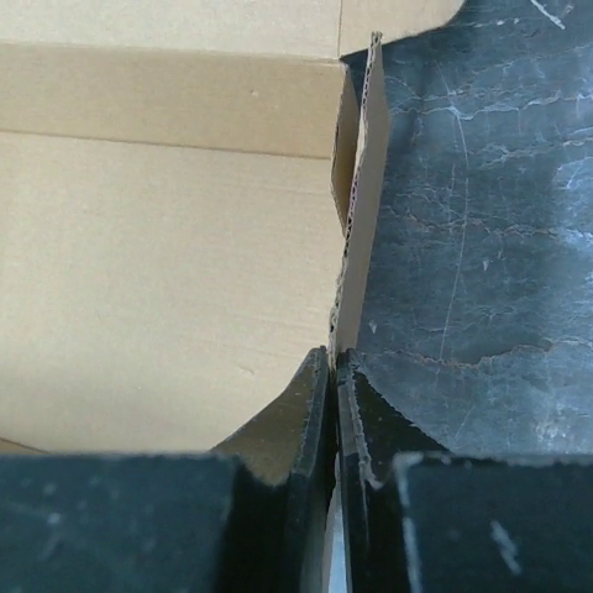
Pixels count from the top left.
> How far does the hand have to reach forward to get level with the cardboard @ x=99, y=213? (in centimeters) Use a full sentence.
Only counting the approach direction, the cardboard @ x=99, y=213 is forward of the fingertip plane by 14.2 cm.
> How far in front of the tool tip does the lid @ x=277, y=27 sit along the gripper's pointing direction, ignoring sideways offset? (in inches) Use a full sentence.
The approach depth from the fingertips to the lid @ x=277, y=27 is about 5.3 in.
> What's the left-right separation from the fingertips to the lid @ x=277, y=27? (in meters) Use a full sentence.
With respect to the gripper tips, the lateral displacement of the lid @ x=277, y=27 is 0.023 m to the left.
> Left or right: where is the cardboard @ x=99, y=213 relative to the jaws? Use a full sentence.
To center on the cardboard @ x=99, y=213, the arm must translate left.
